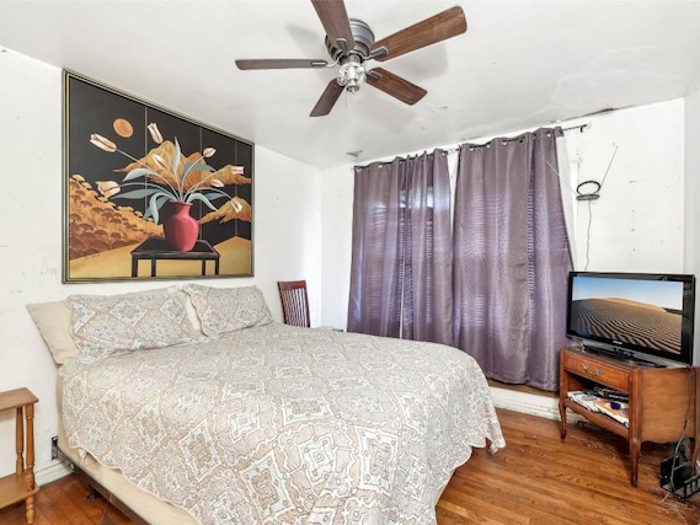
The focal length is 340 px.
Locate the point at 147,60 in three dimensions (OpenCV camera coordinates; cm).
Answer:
(-120, -119, 198)

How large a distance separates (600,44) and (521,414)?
104 inches

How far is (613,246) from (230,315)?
10.00ft

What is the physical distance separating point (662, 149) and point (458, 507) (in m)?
2.80

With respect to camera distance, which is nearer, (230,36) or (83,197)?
(230,36)

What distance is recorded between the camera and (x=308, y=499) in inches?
39.4

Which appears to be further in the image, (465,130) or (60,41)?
(465,130)

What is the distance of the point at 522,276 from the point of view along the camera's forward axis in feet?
9.47

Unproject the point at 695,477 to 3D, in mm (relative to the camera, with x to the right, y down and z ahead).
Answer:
(1820, 1133, 1771)

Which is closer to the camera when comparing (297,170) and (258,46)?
(258,46)

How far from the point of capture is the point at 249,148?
3258mm

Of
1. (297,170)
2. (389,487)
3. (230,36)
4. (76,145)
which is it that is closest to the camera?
(389,487)

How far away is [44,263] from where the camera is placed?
6.54ft

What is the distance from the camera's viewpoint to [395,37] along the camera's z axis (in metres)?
1.41

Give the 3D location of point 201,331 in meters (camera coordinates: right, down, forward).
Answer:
(-1.08, 0.50, 2.44)

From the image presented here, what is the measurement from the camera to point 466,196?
124 inches

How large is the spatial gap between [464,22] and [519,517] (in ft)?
7.31

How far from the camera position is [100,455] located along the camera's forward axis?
159cm

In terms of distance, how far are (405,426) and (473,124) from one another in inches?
101

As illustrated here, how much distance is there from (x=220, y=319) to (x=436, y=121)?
2.35 m

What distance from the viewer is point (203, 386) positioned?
1.44 m

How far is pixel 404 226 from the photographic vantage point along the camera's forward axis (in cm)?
354

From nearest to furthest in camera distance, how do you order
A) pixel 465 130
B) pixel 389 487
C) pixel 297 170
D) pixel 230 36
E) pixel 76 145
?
1. pixel 389 487
2. pixel 230 36
3. pixel 76 145
4. pixel 465 130
5. pixel 297 170
